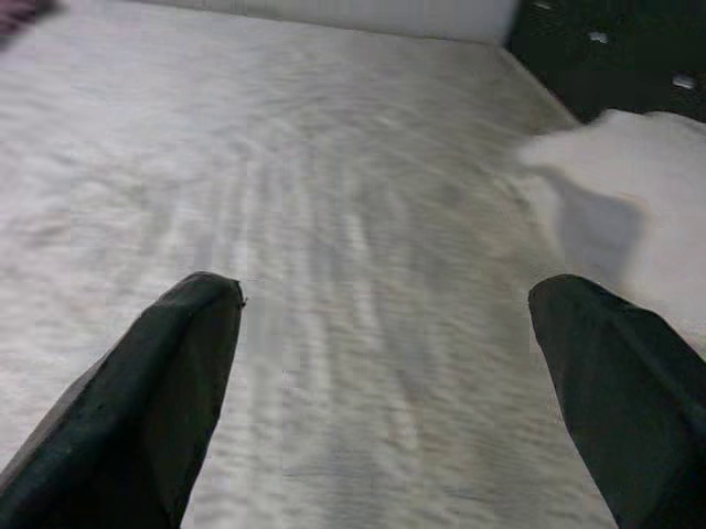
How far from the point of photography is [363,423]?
1.389 feet

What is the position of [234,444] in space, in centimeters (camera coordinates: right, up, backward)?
(-10.4, -16.0, -39.3)

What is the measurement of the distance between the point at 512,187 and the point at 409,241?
265 mm

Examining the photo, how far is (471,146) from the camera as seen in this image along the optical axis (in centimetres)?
85.6

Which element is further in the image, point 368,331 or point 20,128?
point 20,128

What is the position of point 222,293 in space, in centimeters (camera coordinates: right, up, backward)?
(-2.5, -0.6, -8.7)

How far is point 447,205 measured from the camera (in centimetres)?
70.7

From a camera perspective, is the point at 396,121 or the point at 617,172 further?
the point at 396,121

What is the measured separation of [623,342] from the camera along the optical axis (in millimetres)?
72

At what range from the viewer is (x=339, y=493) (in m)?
0.38

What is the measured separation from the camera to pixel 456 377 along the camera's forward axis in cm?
47.6

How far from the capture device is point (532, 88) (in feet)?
3.61

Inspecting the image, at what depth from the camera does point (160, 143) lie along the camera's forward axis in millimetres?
714

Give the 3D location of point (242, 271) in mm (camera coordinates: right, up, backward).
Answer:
(-134, -12, -540)

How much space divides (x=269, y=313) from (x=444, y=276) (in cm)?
23.2

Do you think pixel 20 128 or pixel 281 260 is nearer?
pixel 281 260

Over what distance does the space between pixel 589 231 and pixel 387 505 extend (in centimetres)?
44.1

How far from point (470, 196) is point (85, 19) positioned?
0.95 metres

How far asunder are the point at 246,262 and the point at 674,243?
0.49 metres

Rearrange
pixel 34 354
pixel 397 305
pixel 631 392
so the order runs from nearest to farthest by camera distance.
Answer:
pixel 631 392 < pixel 34 354 < pixel 397 305

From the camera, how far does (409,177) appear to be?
2.457 feet

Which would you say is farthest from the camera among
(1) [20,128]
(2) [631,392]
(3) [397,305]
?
(1) [20,128]

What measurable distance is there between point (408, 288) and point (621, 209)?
0.29m
